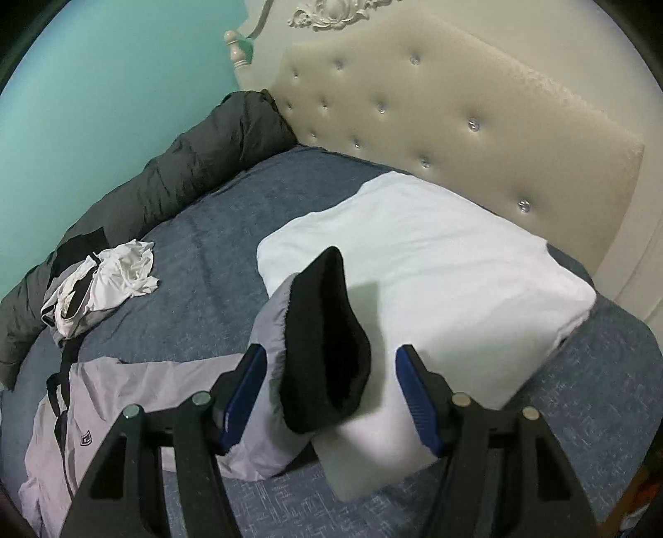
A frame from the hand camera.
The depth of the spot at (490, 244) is 16.5 cm.
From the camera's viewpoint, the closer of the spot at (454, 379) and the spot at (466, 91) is the spot at (454, 379).
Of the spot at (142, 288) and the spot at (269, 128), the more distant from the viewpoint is the spot at (269, 128).
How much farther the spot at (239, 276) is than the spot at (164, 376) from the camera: 10.8 cm.
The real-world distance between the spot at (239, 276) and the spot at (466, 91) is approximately 43.3 cm.
